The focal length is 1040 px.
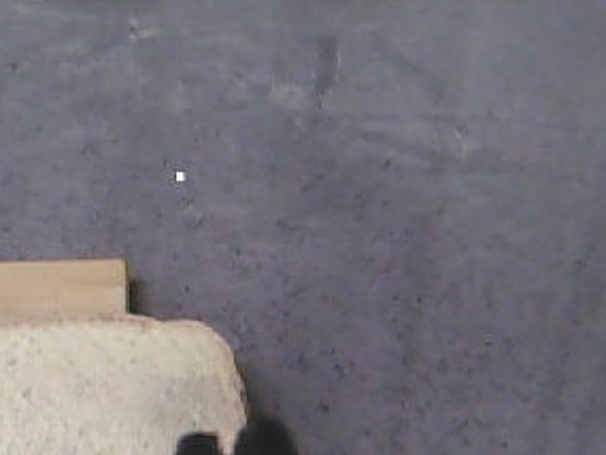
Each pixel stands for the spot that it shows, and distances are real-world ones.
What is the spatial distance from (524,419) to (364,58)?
0.311 metres

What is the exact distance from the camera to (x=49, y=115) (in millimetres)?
608

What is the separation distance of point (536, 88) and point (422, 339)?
249 millimetres

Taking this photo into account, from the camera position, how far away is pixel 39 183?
0.553 metres

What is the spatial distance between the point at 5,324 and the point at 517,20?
45.8cm

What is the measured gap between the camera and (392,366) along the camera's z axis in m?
0.464

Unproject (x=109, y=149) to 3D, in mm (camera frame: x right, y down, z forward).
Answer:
(-109, -44, 584)

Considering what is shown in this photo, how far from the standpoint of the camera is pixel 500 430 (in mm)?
439

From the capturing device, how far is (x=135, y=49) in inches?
26.84

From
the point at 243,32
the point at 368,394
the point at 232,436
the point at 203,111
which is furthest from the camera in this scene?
the point at 243,32

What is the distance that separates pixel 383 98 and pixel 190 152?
0.131 metres

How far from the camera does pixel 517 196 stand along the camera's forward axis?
1.875 feet

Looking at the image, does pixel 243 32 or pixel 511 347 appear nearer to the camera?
pixel 511 347

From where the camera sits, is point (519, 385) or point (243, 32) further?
point (243, 32)

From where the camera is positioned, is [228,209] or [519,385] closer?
[519,385]

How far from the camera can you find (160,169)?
0.573m

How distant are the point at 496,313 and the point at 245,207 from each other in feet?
0.462

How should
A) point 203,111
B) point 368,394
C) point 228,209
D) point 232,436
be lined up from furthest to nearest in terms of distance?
point 203,111 → point 228,209 → point 368,394 → point 232,436

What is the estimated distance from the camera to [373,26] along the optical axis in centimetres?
72.4

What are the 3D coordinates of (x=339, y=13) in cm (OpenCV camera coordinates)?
(2.5, -15.0, 73.7)

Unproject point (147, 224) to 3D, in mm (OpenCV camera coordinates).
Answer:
(-80, -2, 533)

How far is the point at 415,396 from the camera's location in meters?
0.451

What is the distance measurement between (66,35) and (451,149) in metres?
0.272
